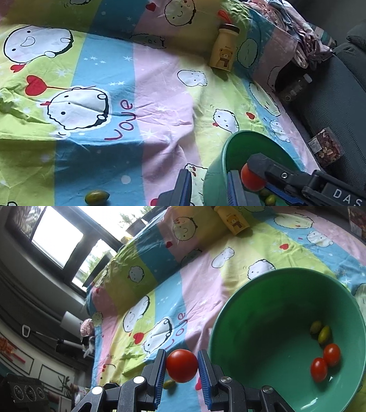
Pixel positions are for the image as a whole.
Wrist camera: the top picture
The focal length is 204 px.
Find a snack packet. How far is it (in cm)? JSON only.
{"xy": [326, 145], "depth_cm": 63.7}
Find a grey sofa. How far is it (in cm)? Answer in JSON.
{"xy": [361, 107], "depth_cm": 68.5}
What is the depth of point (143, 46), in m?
0.452
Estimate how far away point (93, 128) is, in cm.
23.8
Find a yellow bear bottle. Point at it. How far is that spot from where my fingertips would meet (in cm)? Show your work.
Where the fingertips would meet: at (212, 178), depth ~ 13.1 cm
Yellow bear bottle: at (223, 48), depth ~ 54.3 cm
Forward = object depth - fingertip depth = 54.3 - 13.1 = 41.2 cm
Right of the fingertips ~ 3.2 cm
Down from the fingertips ~ -25.1 cm
Distance = sqrt(forward**2 + right**2 + down**2) = sqrt(41.2**2 + 3.2**2 + (-25.1)**2) = 48.3 cm
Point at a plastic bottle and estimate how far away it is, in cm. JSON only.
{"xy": [295, 87], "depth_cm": 75.8}
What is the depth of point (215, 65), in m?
0.554
